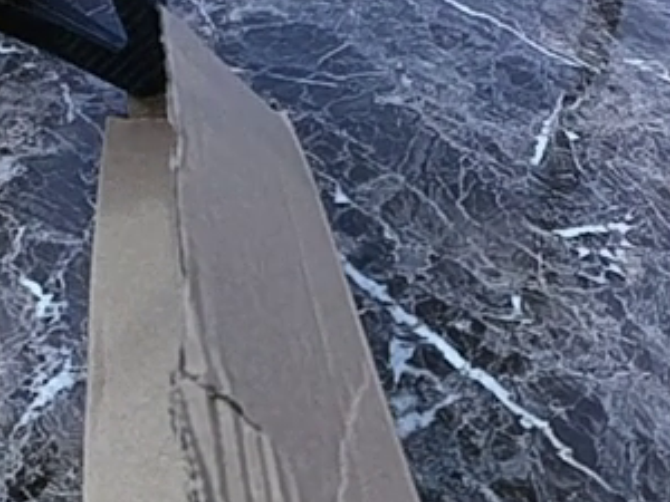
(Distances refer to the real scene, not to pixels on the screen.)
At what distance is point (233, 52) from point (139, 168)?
287 mm

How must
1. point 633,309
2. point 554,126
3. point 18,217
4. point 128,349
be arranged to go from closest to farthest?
point 128,349
point 633,309
point 18,217
point 554,126

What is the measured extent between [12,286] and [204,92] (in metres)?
0.154

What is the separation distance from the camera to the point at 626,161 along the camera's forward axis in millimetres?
377

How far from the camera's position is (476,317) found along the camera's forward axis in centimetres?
28.6

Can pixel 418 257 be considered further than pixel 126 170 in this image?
Yes

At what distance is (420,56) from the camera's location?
45.5 centimetres

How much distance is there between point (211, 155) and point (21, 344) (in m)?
0.151

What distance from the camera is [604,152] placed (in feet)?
1.258

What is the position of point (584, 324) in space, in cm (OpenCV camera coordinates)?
(9.6, 2.8, 28.5)

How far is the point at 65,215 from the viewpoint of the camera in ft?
1.070

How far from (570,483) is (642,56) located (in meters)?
0.355

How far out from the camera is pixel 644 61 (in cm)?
47.6

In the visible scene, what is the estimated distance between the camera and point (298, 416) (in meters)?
0.111

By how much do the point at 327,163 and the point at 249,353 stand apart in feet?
0.837

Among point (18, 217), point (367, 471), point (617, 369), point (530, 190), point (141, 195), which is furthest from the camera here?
point (530, 190)

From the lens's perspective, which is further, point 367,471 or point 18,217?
point 18,217

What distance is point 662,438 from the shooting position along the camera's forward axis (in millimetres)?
243

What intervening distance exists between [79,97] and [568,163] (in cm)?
26.6

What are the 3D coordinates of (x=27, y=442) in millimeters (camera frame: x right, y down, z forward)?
(-102, 62, 233)

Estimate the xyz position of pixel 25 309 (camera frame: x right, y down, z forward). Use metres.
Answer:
(-0.120, 0.021, 0.280)

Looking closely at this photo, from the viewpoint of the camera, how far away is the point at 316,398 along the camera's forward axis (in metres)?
0.117

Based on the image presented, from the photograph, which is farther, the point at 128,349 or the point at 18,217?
the point at 18,217
